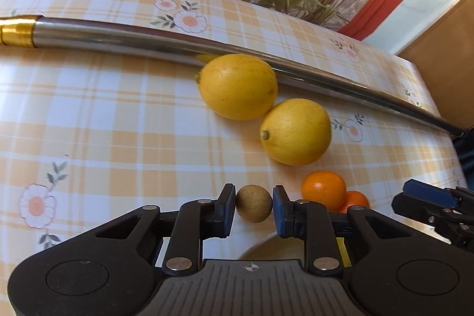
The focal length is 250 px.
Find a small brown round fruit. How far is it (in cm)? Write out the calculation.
Position in the image: (254, 201)
Endpoints: (253, 185), (253, 223)
Apparent size = 223 - 185 = 38 px
Actual size ≈ 2.3 cm
Depth = focal length · actual size / apparent size = 250 · 2.3 / 38 = 15.1 cm
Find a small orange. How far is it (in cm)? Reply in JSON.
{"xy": [324, 187], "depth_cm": 19.2}
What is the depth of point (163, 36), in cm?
19.1
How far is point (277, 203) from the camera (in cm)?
12.2
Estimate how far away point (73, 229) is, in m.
0.12
